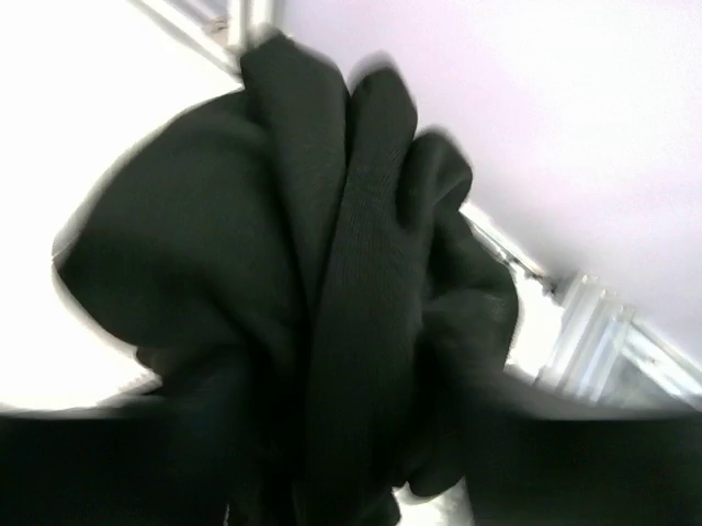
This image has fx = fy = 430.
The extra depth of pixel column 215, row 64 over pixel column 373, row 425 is 36.1 centimetres.
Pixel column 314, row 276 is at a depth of 11.4 centimetres.
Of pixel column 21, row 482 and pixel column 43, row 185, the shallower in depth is pixel column 21, row 482.
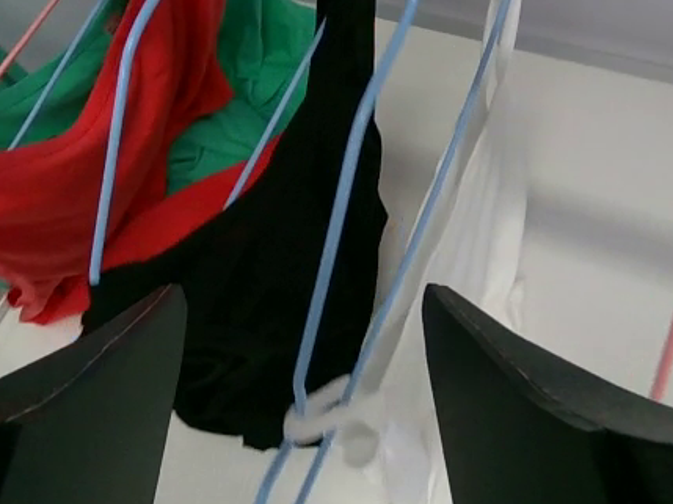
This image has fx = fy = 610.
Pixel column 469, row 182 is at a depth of 37.3 centimetres.
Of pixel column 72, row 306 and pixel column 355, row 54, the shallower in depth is pixel column 355, row 54.
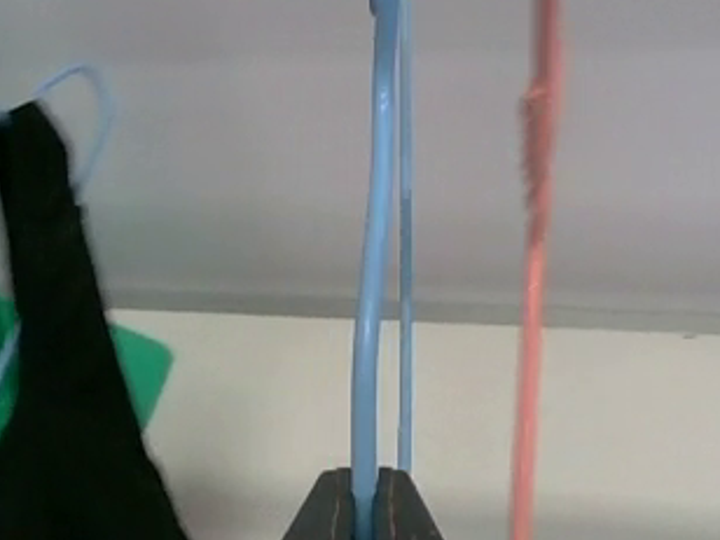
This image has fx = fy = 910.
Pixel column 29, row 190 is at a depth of 38.0 centimetres.
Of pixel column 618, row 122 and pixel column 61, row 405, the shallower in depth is pixel column 61, row 405.
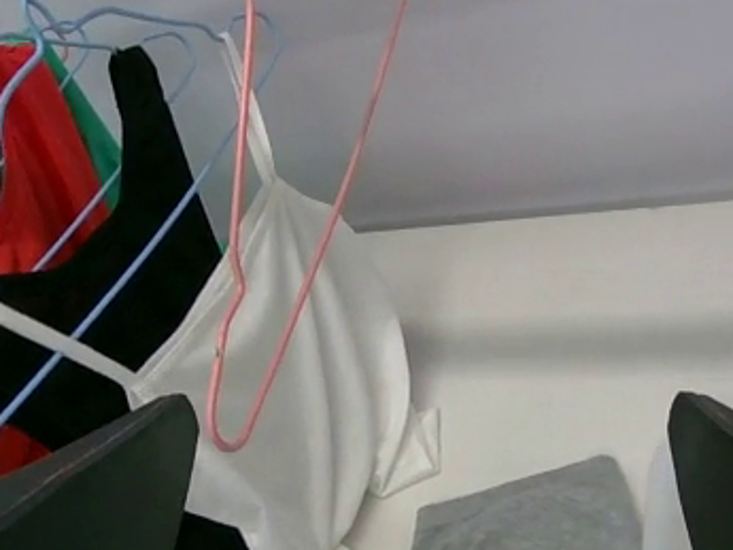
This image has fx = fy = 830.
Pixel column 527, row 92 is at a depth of 79.3 centimetres.
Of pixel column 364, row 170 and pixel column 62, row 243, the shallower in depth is pixel column 62, row 243.
